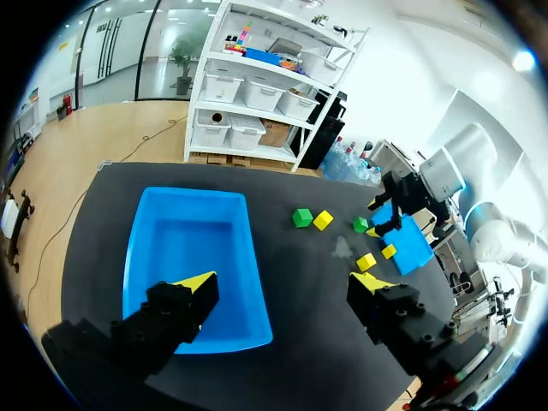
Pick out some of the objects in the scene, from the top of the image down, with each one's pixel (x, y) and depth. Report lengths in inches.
- white plastic storage box: [318, 68]; 43.4 in
- white metal shelf: [303, 79]; 46.0 in
- white plastic storage box: [221, 85]; 41.1 in
- white plastic storage box: [261, 94]; 46.7 in
- white plastic storage box: [292, 104]; 52.6 in
- white metal shelf: [238, 106]; 47.0 in
- white plastic storage box: [246, 133]; 55.9 in
- white plastic storage box: [207, 133]; 51.1 in
- plastic water bottle: [336, 147]; 75.5 in
- white metal shelf: [282, 153]; 70.1 in
- green cube: [301, 217]; 15.0 in
- yellow cube: [324, 218]; 16.0 in
- green cube: [360, 224]; 17.8 in
- blue plastic tray: [176, 234]; 10.5 in
- yellow cube: [390, 250]; 17.0 in
- yellow cube: [366, 261]; 14.4 in
- blue plastic tray: [408, 265]; 15.9 in

